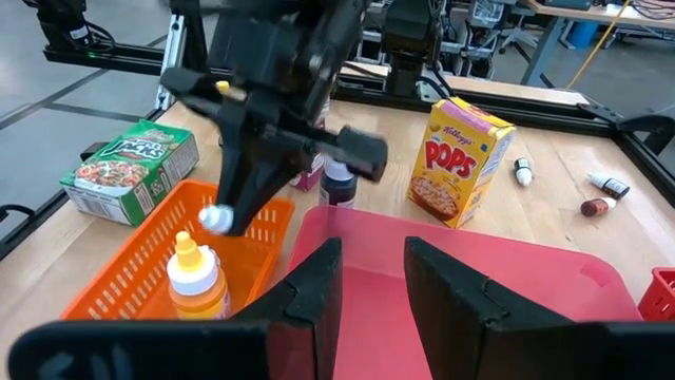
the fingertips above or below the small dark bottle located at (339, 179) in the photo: below
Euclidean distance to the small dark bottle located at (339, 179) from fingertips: 19.2 centimetres
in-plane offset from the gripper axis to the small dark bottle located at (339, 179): 1.1 centimetres to the left and 3.9 centimetres down
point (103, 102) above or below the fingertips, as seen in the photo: above
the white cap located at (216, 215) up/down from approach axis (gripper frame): 3.9 centimetres down
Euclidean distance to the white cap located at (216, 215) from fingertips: 14.9 centimetres
